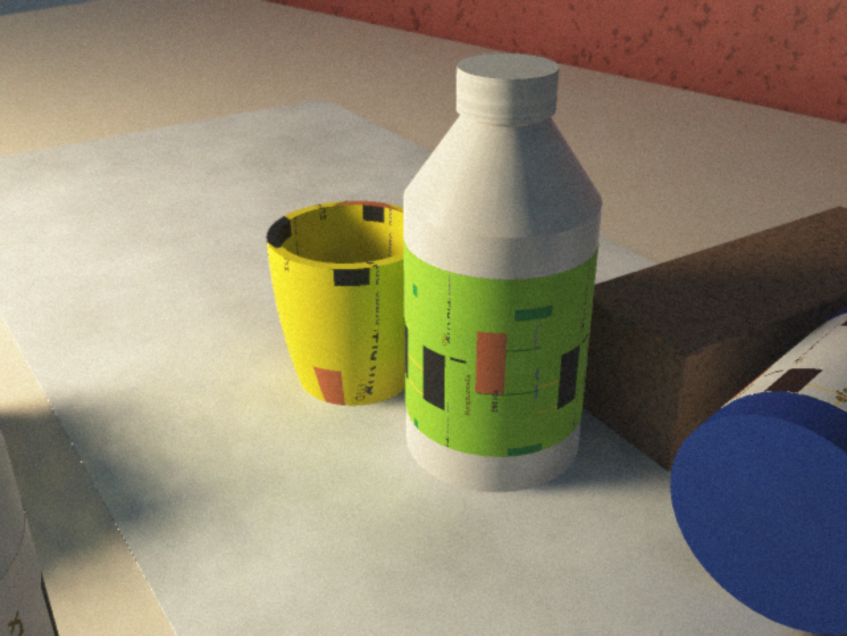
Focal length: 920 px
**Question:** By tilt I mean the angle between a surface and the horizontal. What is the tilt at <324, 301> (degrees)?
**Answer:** 87°.

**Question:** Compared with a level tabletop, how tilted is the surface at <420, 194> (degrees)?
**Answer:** 55°.

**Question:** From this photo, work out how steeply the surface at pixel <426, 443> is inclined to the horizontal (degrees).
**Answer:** 89°.

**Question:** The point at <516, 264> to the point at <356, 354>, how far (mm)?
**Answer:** 91 mm.

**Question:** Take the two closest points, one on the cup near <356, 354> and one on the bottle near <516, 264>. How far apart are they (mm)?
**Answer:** 5 mm.

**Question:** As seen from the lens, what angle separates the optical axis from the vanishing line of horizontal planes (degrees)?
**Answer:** 29°.

